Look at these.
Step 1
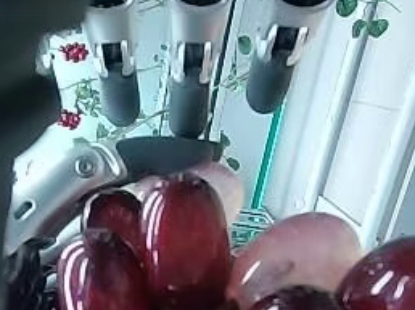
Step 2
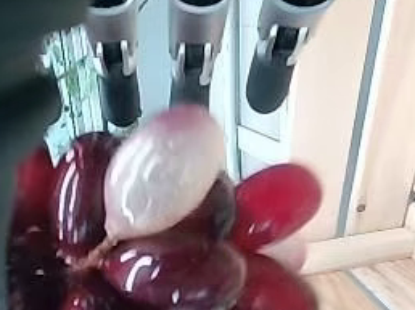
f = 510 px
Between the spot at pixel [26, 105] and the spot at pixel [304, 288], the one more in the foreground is the spot at pixel [26, 105].
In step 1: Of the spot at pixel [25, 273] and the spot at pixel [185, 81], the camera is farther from the spot at pixel [185, 81].
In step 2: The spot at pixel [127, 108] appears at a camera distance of 19.0 cm.
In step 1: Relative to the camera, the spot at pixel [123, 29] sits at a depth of 16.7 cm.
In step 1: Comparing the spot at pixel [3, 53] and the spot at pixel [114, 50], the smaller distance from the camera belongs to the spot at pixel [3, 53].
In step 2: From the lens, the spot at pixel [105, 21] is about 15.6 cm away.
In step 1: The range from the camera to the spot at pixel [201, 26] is 16.6 cm.
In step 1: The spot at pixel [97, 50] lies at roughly 17.1 cm from the camera.
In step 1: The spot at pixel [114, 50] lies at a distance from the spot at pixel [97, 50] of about 0.6 cm.
